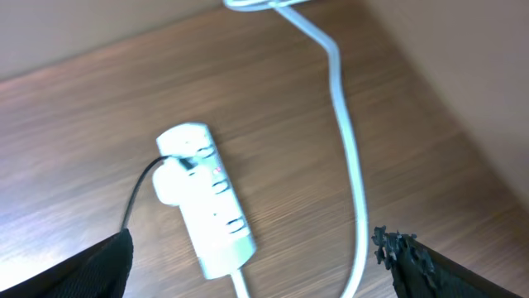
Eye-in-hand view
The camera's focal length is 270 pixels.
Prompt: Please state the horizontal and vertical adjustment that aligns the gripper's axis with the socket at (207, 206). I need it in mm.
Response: left 72mm; down 139mm

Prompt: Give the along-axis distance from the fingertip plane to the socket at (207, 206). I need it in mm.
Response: 210mm

